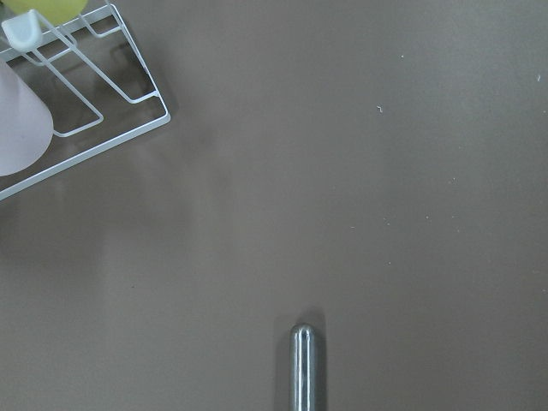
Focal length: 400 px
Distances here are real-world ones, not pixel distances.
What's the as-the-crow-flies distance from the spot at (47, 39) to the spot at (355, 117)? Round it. 12 inches
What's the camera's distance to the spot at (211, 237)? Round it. 15 inches
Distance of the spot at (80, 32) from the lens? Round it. 16 inches
